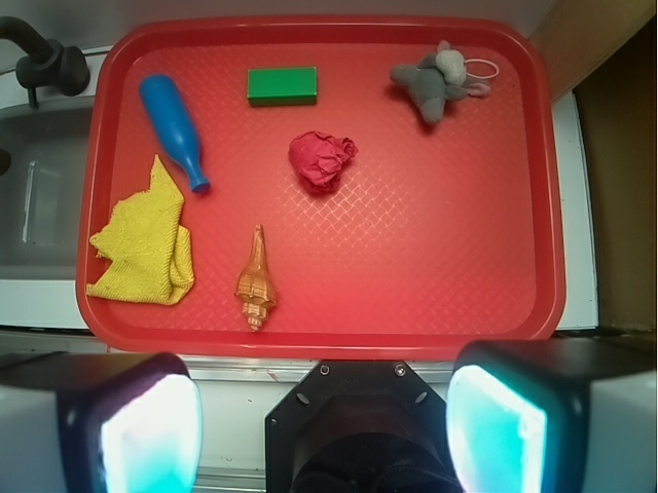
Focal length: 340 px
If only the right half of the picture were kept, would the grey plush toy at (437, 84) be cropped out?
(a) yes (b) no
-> (b) no
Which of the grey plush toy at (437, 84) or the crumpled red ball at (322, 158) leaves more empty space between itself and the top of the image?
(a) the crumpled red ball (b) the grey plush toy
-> (a) the crumpled red ball
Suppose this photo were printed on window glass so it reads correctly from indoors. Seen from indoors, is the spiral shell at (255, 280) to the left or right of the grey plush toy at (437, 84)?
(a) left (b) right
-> (a) left
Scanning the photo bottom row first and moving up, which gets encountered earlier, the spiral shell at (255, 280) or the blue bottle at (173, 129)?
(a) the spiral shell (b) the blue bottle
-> (a) the spiral shell
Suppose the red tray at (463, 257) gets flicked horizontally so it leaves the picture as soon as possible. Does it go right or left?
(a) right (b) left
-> (a) right
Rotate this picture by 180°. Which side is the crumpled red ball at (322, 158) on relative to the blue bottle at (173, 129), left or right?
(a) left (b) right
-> (a) left
